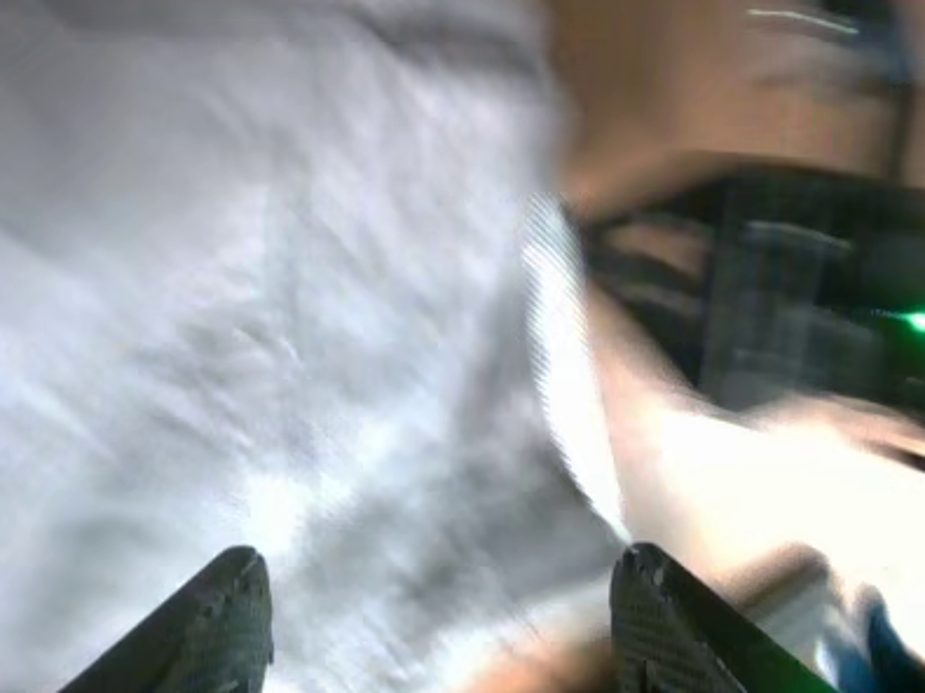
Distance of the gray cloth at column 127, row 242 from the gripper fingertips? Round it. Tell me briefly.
I estimate 18 cm.
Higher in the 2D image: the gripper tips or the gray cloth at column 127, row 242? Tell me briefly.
The gray cloth at column 127, row 242 is higher in the 2D image.
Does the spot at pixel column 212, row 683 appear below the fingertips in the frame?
Yes.
